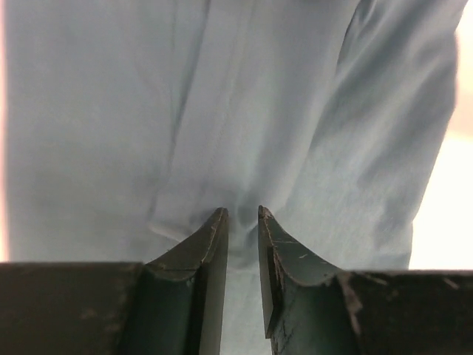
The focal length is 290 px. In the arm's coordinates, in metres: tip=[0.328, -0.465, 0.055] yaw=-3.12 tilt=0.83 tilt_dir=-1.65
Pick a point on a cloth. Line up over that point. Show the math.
Cloth: pixel (244, 133)
Where the gripper would land: (238, 208)
Offset right in the image ≈ 0.004 m
Offset up in the image ≈ 0.044 m
Image right, in the arm's axes = (cos(yaw), sin(yaw)) = (cos(-3.12), sin(-3.12)) = (-1.000, -0.022)
Image up, in the arm's axes = (-sin(yaw), cos(yaw)) = (0.022, -1.000)
Move = offset right × image right + offset up × image up = 0.004 × (-1.000, -0.022) + 0.044 × (0.022, -1.000) = (-0.003, -0.044) m
Goal = tip + move = (0.328, -0.465) + (-0.003, -0.044) = (0.325, -0.509) m
Distance to move = √((-0.003)² + (-0.044)²) = 0.044 m
Lined up to begin with (within 0.02 m)? 0.044 ≥ 0.02, so no
